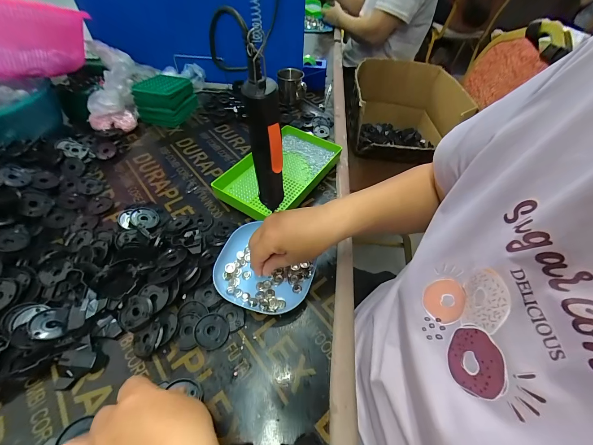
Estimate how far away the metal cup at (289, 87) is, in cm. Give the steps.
Edge pixels: (291, 67), (291, 106)
Real span ≈ 10.8 cm
Span in pixels = 106 - 67 = 39 px
Focal length ≈ 250 px
Depth = focal length * real span / span in pixels = 250 * 10.8 / 39 = 69.2 cm
